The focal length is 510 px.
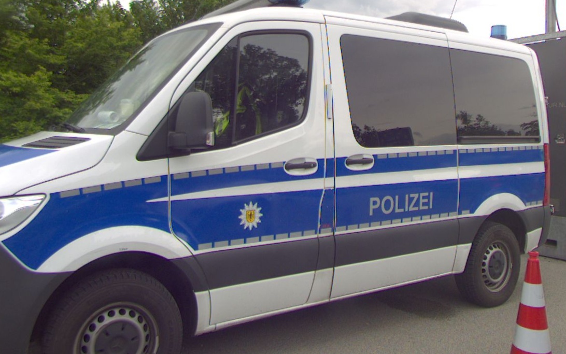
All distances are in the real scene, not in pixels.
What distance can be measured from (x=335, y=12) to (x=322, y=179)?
113cm

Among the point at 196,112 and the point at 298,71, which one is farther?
the point at 196,112

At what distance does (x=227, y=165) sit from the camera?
3.01m

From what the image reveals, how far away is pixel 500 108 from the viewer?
4.51 metres

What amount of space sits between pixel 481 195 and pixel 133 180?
292 cm

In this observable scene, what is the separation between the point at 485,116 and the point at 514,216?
99 centimetres

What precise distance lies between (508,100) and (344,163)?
6.60 feet

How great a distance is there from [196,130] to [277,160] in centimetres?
179

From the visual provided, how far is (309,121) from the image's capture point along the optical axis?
10.9ft

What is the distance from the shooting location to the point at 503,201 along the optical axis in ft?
14.5

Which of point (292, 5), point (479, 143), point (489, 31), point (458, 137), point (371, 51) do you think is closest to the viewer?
point (292, 5)

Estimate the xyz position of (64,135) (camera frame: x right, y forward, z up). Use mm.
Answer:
(-1156, 2700, 215)

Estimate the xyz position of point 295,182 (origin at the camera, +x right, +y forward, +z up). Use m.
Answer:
(0.08, 3.29, -0.03)

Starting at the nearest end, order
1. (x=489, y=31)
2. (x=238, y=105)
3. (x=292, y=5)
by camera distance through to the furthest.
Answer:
(x=292, y=5) → (x=238, y=105) → (x=489, y=31)

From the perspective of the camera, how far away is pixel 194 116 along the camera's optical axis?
4.76 m

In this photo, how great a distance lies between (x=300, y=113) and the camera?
3.28 m

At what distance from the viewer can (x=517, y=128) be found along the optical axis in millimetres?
4616

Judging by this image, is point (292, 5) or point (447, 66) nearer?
point (292, 5)

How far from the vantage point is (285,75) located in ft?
11.8

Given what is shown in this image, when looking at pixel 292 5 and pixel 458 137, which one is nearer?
pixel 292 5

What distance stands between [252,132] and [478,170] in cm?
194

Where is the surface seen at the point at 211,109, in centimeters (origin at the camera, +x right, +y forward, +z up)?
(-67, 475, 61)

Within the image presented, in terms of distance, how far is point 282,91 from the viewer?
3652mm
